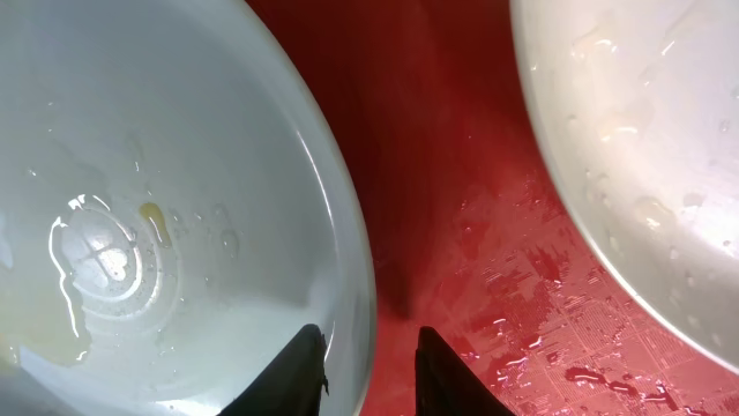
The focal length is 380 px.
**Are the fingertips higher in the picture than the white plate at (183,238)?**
No.

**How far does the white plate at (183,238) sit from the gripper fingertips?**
6.3 centimetres.

